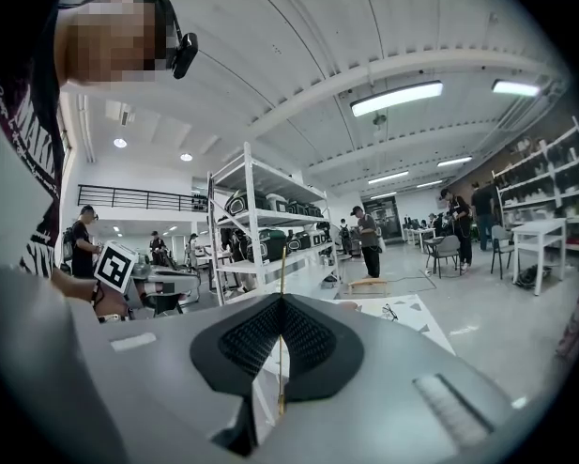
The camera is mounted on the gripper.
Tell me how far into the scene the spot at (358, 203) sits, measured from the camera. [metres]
4.76 metres.
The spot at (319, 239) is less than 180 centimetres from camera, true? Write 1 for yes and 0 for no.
0
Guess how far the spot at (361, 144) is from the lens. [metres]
I'd say 2.47 metres.
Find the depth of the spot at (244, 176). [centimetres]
123 centimetres or so.
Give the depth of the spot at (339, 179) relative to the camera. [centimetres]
Its depth is about 438 centimetres.
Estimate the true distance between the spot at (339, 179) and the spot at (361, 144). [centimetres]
Around 192 centimetres, point to point.
